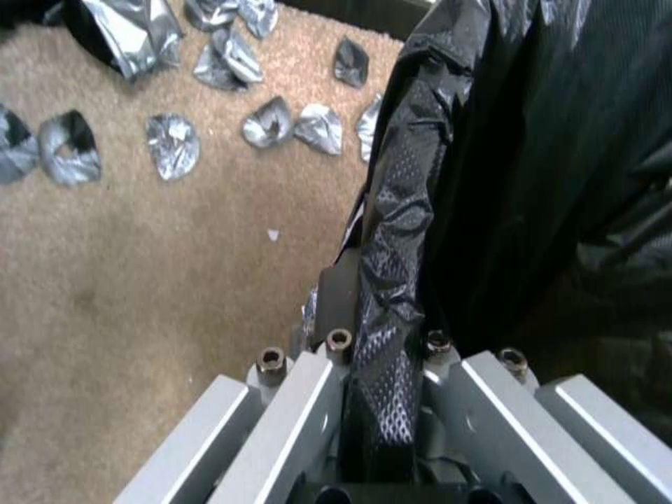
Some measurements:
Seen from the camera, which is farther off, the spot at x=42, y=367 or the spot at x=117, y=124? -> spot at x=117, y=124
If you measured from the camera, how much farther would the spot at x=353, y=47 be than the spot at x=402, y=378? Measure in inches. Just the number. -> 14.4
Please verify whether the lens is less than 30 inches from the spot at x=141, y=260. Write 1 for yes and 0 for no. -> 1
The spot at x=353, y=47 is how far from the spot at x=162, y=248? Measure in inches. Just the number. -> 12.1
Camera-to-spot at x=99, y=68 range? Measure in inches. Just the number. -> 14.0
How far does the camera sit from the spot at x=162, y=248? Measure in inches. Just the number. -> 13.3
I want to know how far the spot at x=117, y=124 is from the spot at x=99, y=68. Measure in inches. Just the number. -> 2.1
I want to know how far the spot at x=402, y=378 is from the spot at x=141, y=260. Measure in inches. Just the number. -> 12.4
